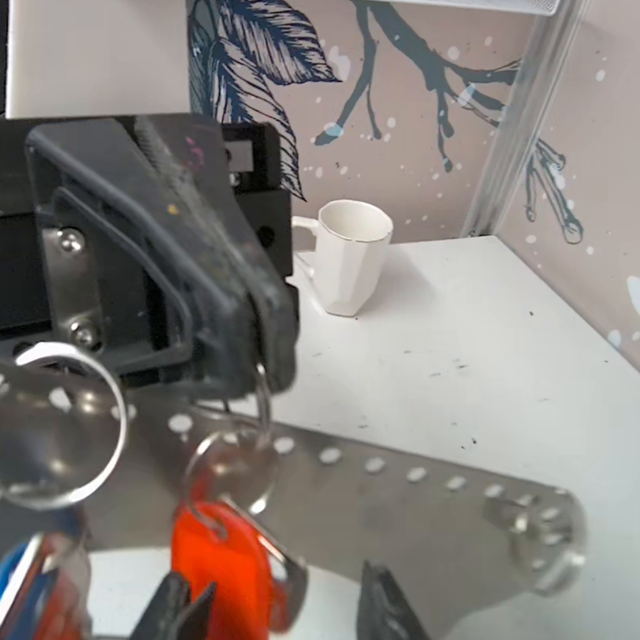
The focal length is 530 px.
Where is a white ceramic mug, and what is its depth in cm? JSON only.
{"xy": [351, 226], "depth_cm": 62.4}
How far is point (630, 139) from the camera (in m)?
0.658
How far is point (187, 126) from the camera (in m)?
0.130
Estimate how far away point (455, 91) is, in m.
0.754
